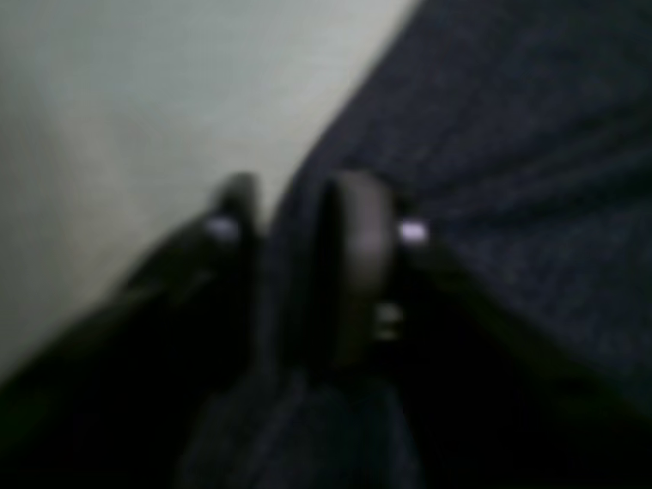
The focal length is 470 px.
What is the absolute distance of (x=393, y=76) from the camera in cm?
12.0

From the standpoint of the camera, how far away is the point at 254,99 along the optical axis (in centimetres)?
11.9

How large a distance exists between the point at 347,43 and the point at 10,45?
3.44 inches

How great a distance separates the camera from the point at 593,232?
0.12m

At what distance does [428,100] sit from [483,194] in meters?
0.03

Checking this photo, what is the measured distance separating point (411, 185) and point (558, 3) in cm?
6.8

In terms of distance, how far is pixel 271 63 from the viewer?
121mm

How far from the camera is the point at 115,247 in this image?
0.361 feet

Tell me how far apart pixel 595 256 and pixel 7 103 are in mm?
153

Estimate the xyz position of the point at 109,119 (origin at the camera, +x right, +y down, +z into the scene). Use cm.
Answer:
(-5.5, -3.2, 11.4)

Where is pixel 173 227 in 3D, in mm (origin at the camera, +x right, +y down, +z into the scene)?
(-37, -4, 112)

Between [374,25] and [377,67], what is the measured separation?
0.043ft

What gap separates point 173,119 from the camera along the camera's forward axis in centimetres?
11.6

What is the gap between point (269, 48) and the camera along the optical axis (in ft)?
0.40

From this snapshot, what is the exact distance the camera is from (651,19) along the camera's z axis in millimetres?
132

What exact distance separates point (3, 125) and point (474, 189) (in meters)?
0.12

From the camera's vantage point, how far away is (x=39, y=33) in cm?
11.6

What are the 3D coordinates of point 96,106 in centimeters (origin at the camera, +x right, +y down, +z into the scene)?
(-5.8, -3.5, 11.4)
